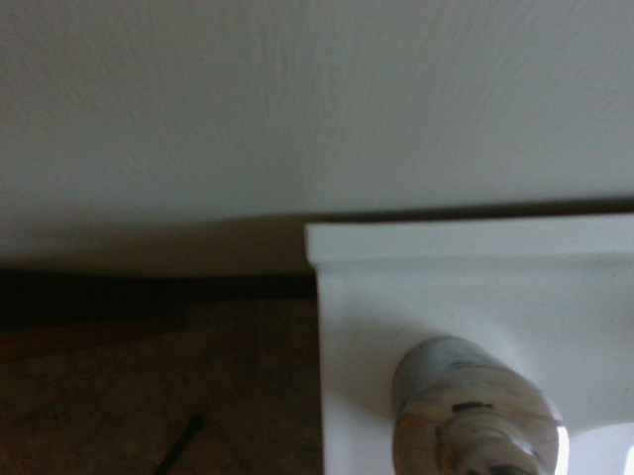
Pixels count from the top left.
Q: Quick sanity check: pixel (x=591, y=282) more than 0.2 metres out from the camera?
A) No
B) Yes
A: B
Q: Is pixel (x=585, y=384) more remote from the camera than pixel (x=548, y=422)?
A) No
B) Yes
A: B
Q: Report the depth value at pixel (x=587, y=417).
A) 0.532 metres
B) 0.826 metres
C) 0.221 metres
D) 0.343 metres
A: D
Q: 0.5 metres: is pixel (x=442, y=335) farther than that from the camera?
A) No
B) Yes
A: A
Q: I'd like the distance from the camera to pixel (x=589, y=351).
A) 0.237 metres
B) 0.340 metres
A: B
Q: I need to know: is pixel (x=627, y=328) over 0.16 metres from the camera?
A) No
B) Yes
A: B
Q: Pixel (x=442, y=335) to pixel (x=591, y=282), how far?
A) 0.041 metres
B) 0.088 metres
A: B
